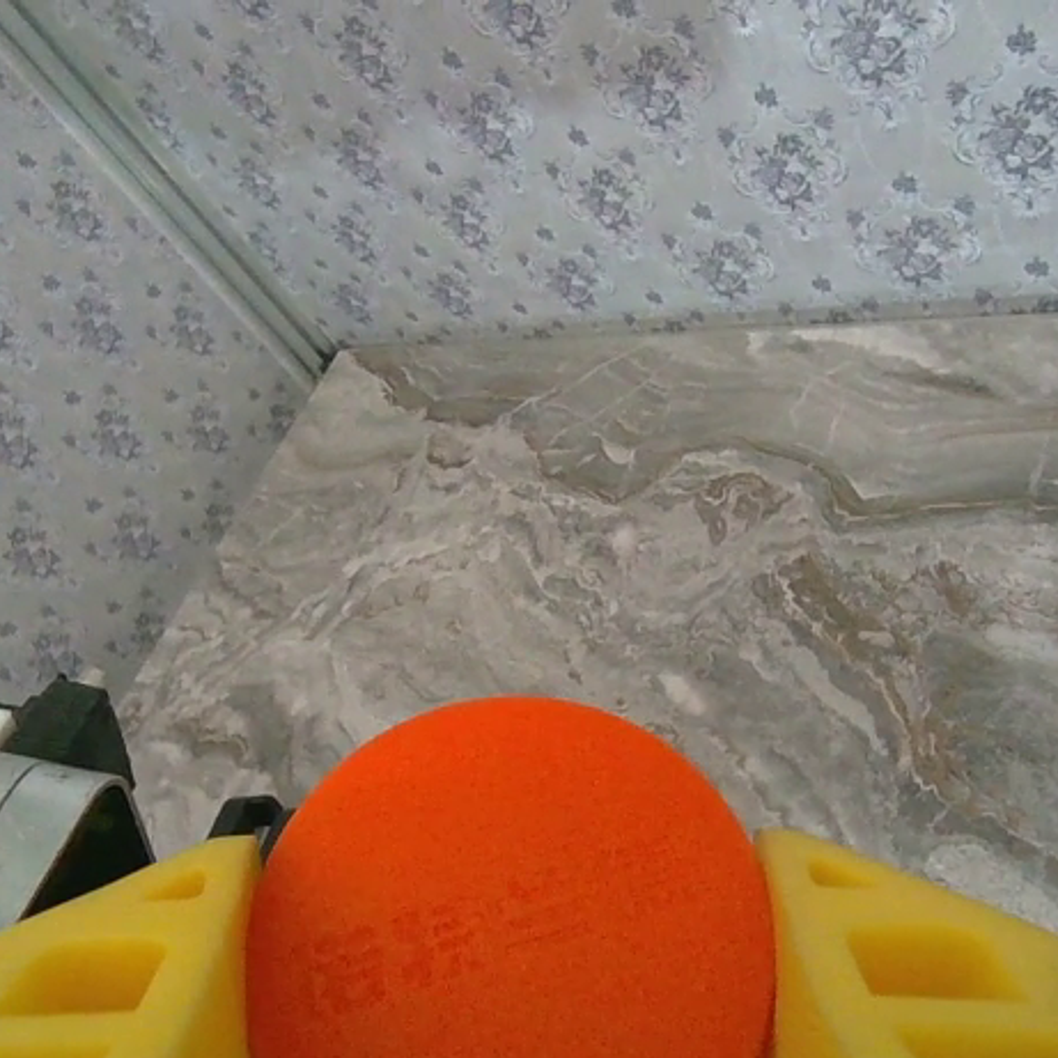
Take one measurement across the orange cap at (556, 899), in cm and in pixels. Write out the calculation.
True span ~ 4.5 cm
Opposite edges: (253, 899), (767, 899)
Span in pixels = 767 - 253 = 514 px
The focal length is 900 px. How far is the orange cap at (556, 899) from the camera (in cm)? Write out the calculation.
Distance from the camera = focal length * true span / span in pixels = 900 * 4.5 / 514 = 7.9 cm
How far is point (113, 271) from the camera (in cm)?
71.8
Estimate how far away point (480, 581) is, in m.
0.573
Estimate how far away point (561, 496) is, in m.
0.581
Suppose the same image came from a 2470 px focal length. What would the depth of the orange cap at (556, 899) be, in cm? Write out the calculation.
Distance from the camera = focal length * true span / span in pixels = 2470 * 4.5 / 514 = 21.6 cm
